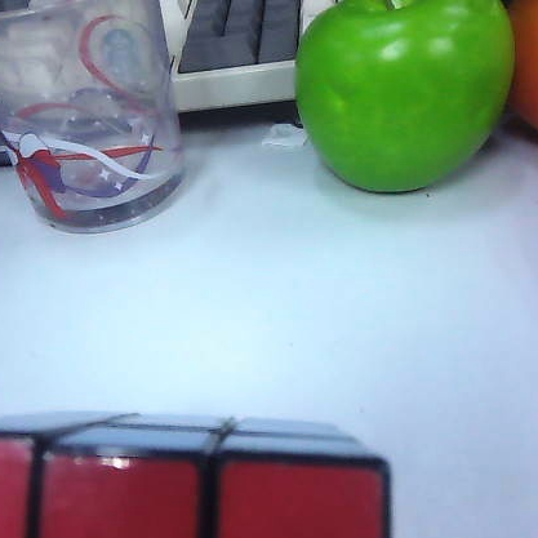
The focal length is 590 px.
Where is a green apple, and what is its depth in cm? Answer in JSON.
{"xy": [404, 80], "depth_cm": 20.2}
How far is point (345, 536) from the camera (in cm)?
6.1
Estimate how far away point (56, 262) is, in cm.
24.1
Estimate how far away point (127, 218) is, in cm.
25.1
